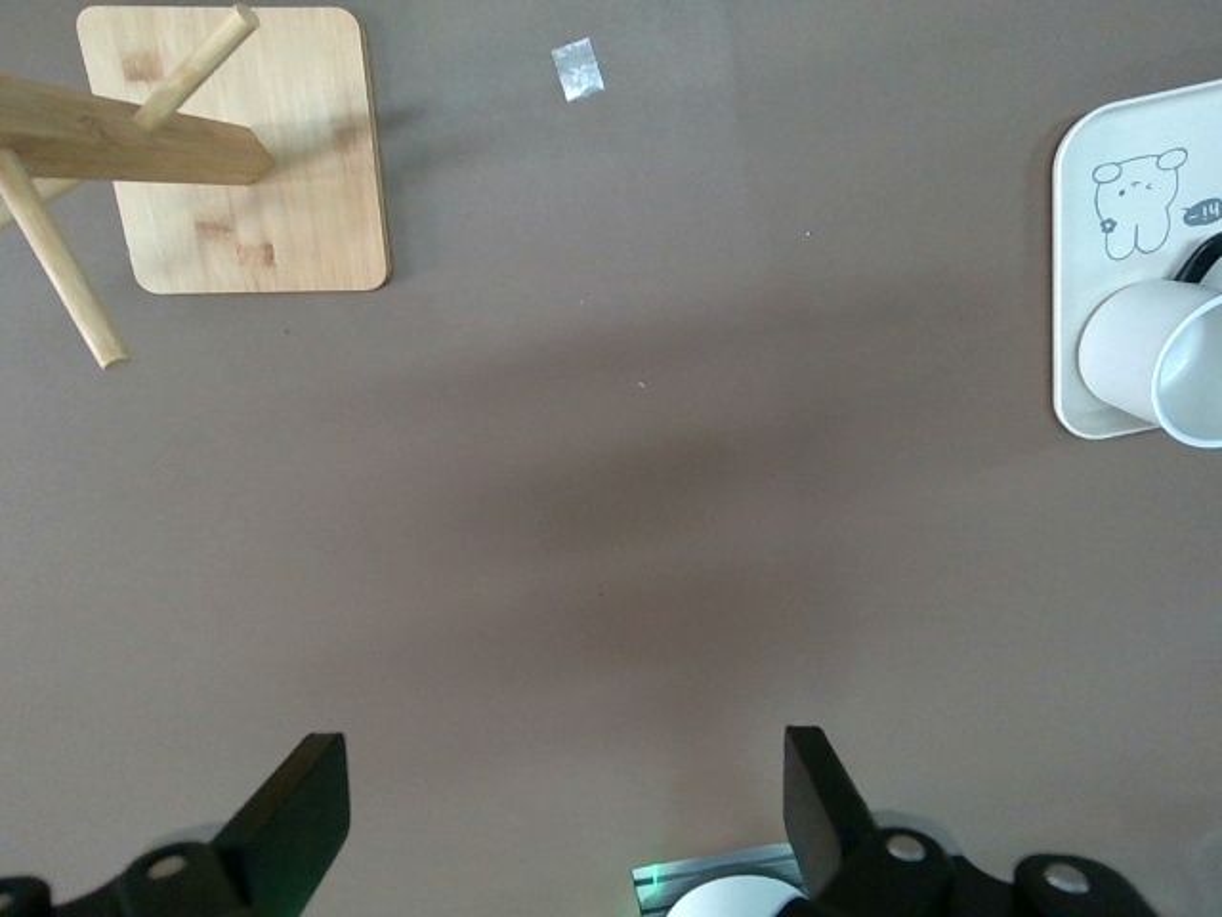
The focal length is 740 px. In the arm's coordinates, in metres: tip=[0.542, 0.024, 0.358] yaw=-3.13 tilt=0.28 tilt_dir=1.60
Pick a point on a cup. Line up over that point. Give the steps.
Cup: at (1152, 342)
Spot straight below the gripper: (597, 368)
Gap right in the image ≈ 0.330 m
Gap up in the image ≈ 0.024 m
Image right, in the arm's axes = (cos(yaw), sin(yaw)) = (cos(-3.13), sin(-3.13)) = (-1.000, -0.012)
Image up, in the arm's axes = (-sin(yaw), cos(yaw)) = (0.012, -1.000)
Move = gap right × image right + gap up × image up = 0.330 × (-1.000, -0.012) + 0.024 × (0.012, -1.000) = (-0.330, -0.028) m
New position = tip + move = (0.542, 0.024) + (-0.330, -0.028) = (0.212, -0.004) m
Length of the move = √((-0.330)² + (-0.028)²) = 0.331 m
Lined up already (within 0.02 m)? 0.331 ≥ 0.02, so no
